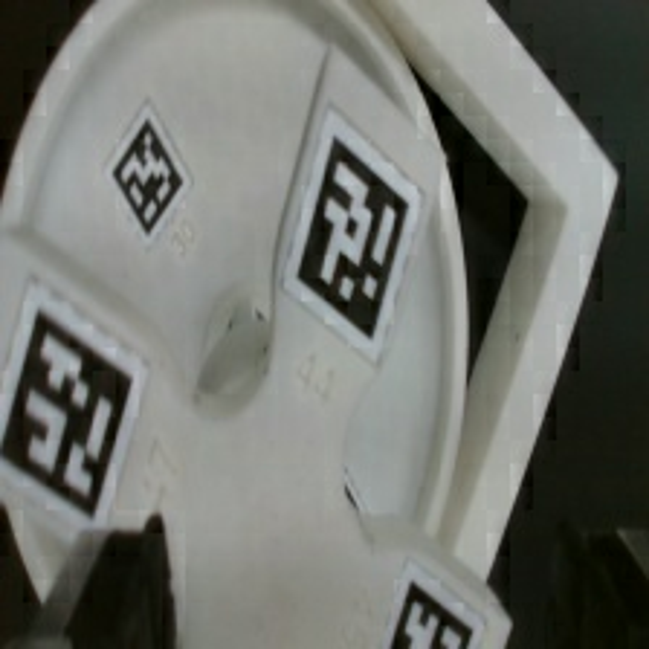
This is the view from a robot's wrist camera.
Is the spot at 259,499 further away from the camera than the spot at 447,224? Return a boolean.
false
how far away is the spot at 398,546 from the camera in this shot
~11.4 cm
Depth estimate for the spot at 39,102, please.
~17.2 cm
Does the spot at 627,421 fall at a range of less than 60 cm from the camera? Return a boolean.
true
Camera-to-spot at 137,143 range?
~19.3 cm
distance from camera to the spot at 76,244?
~19.2 cm
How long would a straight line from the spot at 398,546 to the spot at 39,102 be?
~15.9 cm
